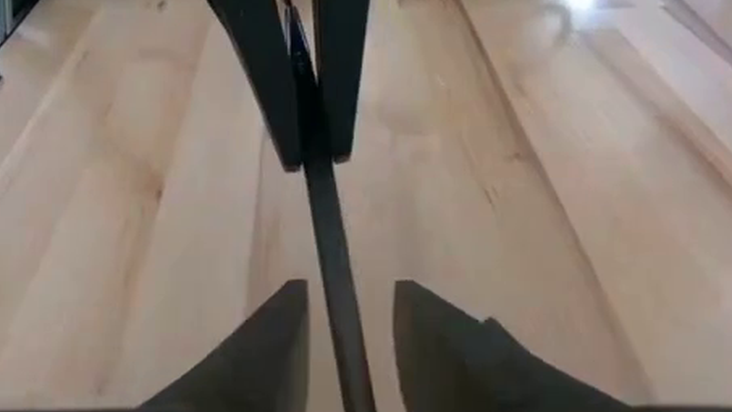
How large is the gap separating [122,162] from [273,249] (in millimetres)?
104

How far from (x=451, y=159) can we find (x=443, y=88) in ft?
0.21

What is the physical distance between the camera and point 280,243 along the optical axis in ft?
0.74

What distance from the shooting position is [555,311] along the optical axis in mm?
205

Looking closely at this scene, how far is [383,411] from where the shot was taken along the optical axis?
17.4 centimetres

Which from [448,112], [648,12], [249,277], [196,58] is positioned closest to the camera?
[249,277]

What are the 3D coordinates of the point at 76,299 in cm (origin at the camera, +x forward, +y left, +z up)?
(19.9, 11.7, -3.8)

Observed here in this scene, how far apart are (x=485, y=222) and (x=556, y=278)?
38 mm

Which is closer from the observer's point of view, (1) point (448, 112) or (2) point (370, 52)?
(1) point (448, 112)

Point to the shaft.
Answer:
[327,269]

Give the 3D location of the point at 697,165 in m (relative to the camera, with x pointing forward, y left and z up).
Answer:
(0.268, -0.157, 0.019)

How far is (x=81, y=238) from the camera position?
22.2 cm

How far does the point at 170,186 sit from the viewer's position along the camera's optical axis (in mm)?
248

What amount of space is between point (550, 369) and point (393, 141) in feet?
0.70

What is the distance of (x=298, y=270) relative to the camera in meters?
0.21

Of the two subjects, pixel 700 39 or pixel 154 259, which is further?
pixel 700 39

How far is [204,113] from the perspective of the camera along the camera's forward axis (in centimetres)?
29.2

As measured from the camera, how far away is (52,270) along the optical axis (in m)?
0.21
